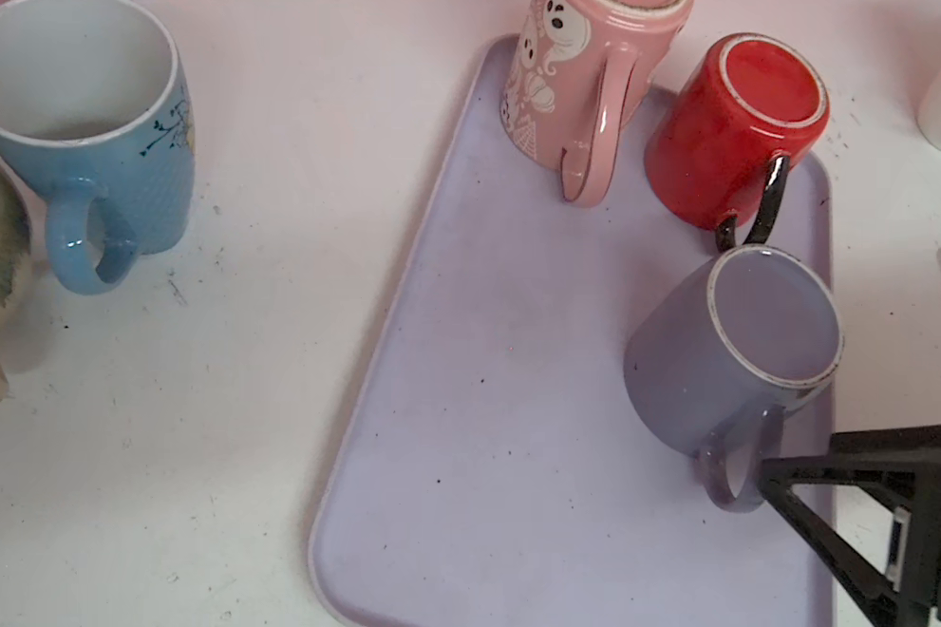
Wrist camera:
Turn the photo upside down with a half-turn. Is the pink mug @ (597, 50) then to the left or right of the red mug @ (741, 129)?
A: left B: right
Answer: B
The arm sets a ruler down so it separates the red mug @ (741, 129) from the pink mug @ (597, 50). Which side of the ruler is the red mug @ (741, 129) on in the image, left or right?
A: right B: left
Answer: A
